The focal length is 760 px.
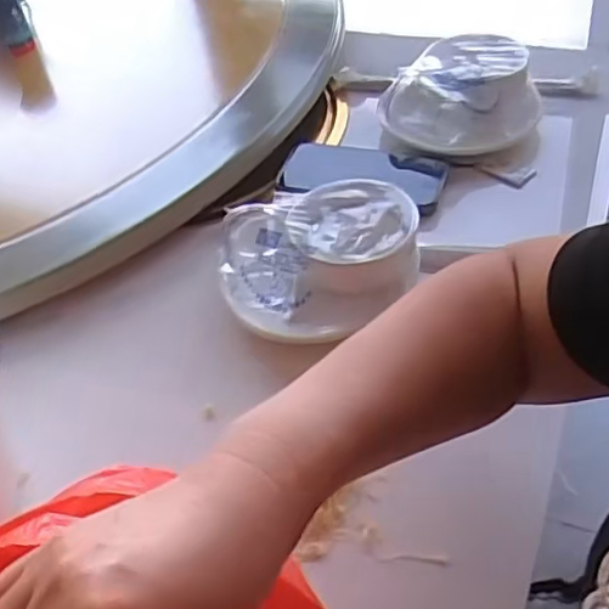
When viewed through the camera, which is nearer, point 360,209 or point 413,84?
point 360,209

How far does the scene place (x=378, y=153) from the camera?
28.58 inches

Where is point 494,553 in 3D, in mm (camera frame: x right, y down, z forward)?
(107, 141, 426)

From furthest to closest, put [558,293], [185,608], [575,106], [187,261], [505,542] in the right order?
[575,106] > [187,261] > [505,542] > [558,293] > [185,608]

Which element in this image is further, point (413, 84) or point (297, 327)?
point (413, 84)

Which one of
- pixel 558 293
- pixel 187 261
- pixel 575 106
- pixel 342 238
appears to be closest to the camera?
pixel 558 293

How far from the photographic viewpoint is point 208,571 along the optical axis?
0.25 metres

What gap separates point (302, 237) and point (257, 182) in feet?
0.58

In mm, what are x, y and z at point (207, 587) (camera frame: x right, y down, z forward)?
(-31, 90, 245)

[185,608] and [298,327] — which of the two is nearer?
[185,608]

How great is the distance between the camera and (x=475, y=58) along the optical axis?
725 millimetres

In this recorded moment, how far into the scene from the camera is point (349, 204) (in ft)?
1.92

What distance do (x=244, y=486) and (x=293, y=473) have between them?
19 mm

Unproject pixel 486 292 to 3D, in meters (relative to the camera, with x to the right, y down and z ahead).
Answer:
(0.092, -0.006, 0.378)

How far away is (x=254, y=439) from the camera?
0.964 ft

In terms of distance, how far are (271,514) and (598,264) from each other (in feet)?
0.63

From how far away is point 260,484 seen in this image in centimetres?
27.3

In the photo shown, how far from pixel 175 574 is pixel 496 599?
0.780 feet

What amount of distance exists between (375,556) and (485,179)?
39.1 centimetres

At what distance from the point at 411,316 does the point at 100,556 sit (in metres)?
0.18

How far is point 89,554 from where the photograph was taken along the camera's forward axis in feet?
0.82

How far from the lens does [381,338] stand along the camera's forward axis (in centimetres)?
35.7

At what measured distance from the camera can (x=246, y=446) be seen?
29.1 cm
